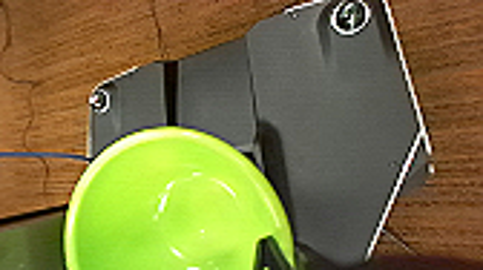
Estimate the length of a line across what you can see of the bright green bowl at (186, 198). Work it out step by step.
Physical span ≈ 11.1 cm
Edge pixels: (73, 198), (277, 198)
Span in pixels = 277 - 73 = 204 px
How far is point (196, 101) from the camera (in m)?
0.543
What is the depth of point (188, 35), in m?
0.786
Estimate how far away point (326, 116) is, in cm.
39.7
